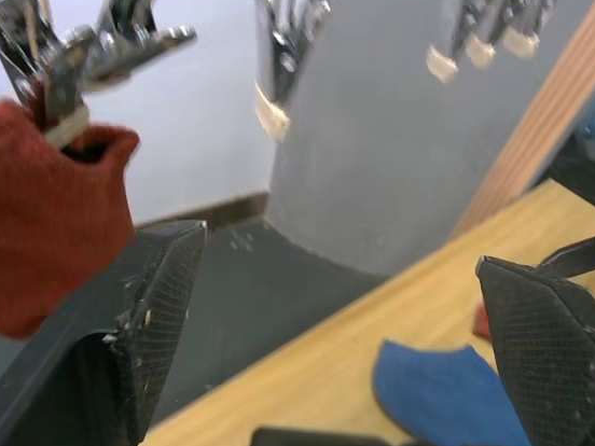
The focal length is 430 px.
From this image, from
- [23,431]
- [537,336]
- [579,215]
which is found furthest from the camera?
[579,215]

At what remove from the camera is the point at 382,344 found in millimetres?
363

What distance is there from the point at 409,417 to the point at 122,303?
29.7 cm

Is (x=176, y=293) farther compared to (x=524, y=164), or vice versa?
(x=524, y=164)

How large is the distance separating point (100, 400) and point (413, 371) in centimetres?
31.6

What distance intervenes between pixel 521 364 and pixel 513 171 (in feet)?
2.43

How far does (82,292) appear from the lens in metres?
0.07

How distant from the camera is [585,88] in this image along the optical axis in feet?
2.01

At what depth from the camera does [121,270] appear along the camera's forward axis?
71 mm

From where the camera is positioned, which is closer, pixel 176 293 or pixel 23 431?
pixel 23 431

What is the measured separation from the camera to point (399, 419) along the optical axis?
305mm

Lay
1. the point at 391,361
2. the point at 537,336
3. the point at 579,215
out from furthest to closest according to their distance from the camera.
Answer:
the point at 579,215 > the point at 391,361 > the point at 537,336

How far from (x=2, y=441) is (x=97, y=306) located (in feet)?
0.06

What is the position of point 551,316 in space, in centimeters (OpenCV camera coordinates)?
(4.6, 1.7, 7.4)

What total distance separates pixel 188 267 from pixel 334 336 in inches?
11.77

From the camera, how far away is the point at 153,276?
0.227ft

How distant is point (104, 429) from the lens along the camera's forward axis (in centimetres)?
6.7

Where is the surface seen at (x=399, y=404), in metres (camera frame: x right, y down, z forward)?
(0.077, 0.138, 0.315)

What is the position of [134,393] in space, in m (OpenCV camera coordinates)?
(-0.025, 0.026, 0.064)

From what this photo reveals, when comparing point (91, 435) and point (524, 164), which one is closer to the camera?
point (91, 435)

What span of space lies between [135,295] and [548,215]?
27.05 inches

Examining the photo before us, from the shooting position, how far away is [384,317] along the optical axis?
391mm

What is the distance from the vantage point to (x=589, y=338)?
0.06 metres
